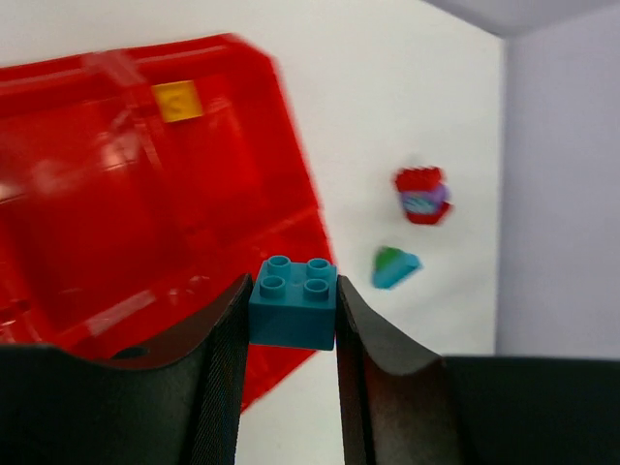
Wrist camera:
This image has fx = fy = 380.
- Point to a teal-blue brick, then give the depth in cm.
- (294, 301), 13.1 cm
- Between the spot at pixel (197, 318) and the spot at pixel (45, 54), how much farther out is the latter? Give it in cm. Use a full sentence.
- How much farther the spot at pixel (45, 54) is than the spot at pixel (197, 318) from the camera: 18.1 cm.
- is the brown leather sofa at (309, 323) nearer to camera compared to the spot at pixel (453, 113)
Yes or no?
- I can't see the brown leather sofa here.
